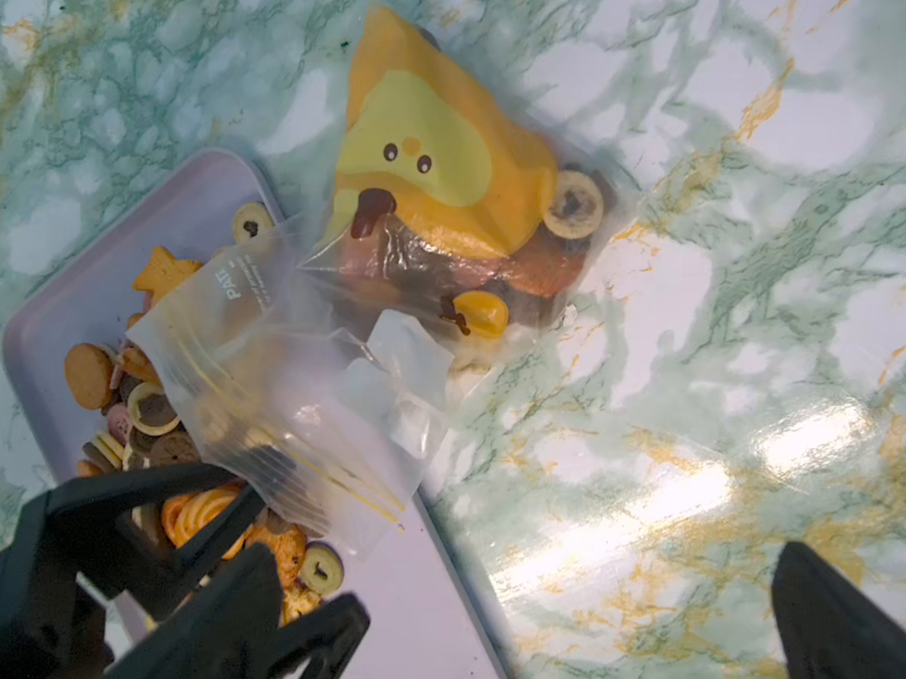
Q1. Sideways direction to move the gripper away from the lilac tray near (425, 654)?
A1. right

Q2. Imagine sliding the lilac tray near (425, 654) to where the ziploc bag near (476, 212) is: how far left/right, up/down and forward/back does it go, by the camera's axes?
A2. right 3.6 cm, up 23.4 cm, back 7.8 cm

